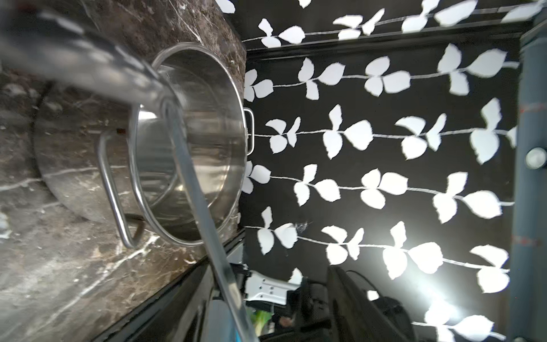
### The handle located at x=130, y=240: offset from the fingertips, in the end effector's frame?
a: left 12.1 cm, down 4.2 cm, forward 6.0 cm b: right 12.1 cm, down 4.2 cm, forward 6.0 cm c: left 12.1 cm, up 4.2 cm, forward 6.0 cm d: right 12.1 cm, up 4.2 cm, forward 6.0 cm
a

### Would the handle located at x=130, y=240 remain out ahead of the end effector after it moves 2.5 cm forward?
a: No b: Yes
b

